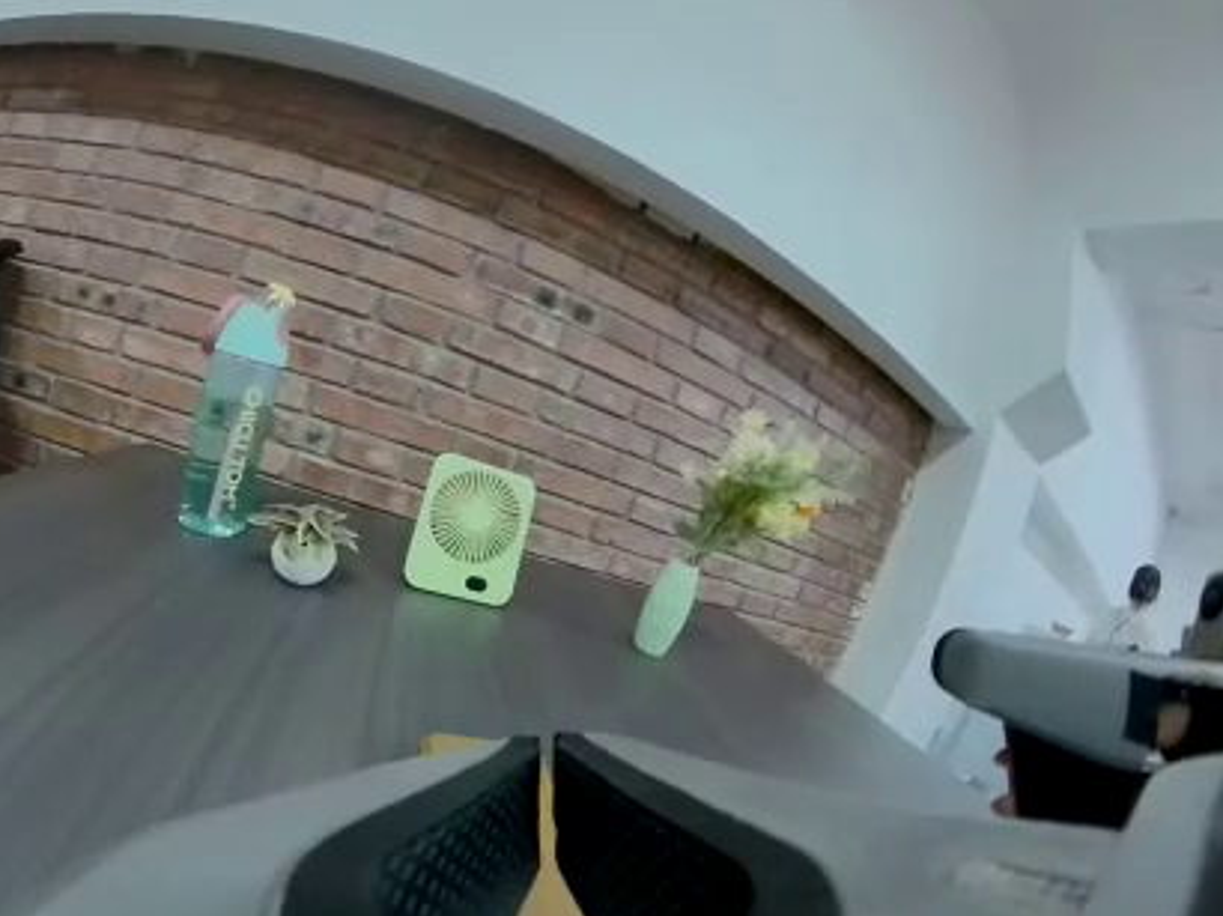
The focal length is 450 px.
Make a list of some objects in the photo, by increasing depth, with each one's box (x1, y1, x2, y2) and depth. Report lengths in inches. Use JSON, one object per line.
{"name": "small potted plant", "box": [251, 504, 358, 585], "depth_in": 15.1}
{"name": "teal water bottle", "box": [179, 283, 295, 537], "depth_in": 15.9}
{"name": "flower bouquet", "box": [635, 409, 850, 656], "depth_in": 18.7}
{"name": "green square fan", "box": [406, 454, 537, 606], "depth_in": 21.3}
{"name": "green vase", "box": [632, 558, 698, 656], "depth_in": 22.1}

